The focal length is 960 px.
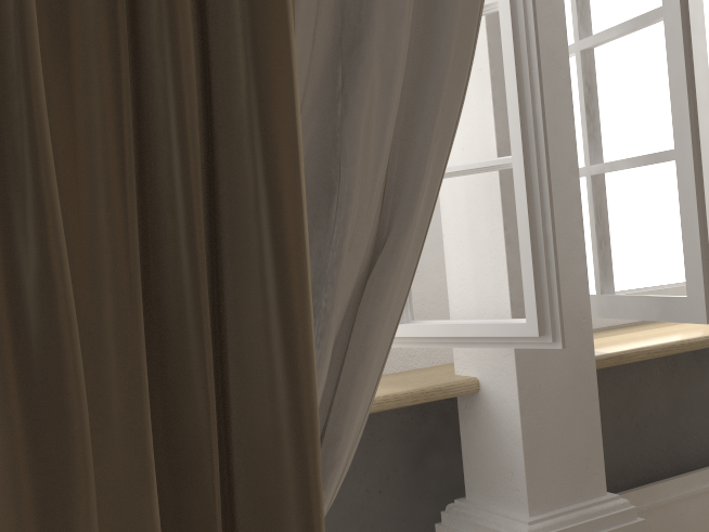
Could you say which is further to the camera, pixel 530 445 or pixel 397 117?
pixel 530 445

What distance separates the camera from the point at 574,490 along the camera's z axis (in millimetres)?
1845

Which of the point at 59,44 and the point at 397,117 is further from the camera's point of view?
the point at 397,117

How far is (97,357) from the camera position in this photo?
3.27 feet

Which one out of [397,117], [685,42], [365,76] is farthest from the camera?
[685,42]

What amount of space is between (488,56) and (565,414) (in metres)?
0.70

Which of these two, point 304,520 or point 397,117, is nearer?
point 304,520

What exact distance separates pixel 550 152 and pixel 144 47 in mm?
996

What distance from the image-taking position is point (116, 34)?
1.03m

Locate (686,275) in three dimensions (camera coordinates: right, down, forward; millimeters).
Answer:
(628, 18, 1789)

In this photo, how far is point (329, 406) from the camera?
4.03 ft

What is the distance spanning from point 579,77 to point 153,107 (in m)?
1.26

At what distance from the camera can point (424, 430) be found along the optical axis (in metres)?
2.11

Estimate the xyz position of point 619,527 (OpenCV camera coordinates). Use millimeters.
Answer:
(512, 504, 1836)

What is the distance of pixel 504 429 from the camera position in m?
1.83

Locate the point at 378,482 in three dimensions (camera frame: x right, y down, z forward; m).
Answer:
(0.05, 0.46, 2.05)

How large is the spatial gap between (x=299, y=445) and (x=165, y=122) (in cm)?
37

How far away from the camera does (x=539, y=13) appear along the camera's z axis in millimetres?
1839

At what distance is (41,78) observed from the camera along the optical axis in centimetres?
94

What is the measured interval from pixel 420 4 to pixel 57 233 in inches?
25.2

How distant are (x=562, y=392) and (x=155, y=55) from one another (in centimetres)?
111

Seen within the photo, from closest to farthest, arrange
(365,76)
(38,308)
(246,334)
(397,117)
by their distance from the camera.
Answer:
(38,308) → (246,334) → (365,76) → (397,117)

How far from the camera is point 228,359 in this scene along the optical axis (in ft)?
3.53
